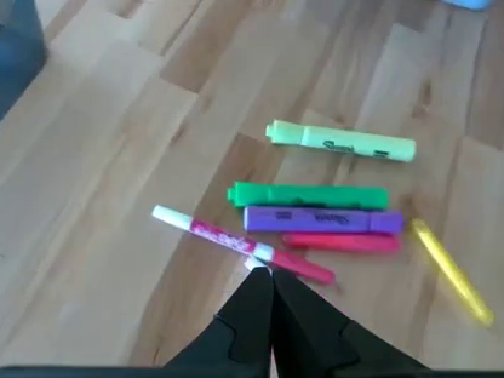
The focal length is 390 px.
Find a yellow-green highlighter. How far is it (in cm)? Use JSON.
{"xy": [341, 143], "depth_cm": 31.4}
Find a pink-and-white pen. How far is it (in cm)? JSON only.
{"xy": [225, 238], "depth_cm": 27.8}
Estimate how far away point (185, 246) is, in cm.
28.0
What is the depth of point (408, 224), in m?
0.308
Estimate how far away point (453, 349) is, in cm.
27.5
